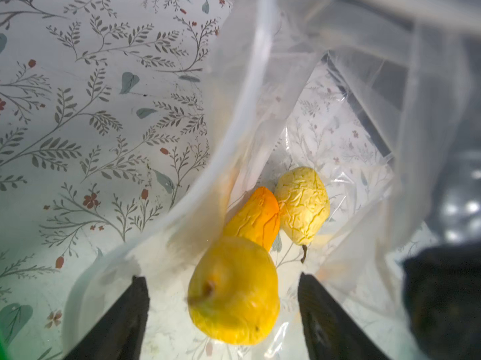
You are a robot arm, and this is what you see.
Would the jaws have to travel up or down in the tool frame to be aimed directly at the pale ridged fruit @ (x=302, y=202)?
down

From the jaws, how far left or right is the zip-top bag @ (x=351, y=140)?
right: 245 millimeters

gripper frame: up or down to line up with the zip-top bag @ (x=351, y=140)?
down

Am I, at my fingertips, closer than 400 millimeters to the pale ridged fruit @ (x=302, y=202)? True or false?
true

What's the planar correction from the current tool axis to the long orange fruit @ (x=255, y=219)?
right: 35 millimeters, down: 65 millimeters

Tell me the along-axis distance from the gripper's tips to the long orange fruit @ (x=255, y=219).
116 millimeters

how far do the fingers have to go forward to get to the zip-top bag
330 millimeters

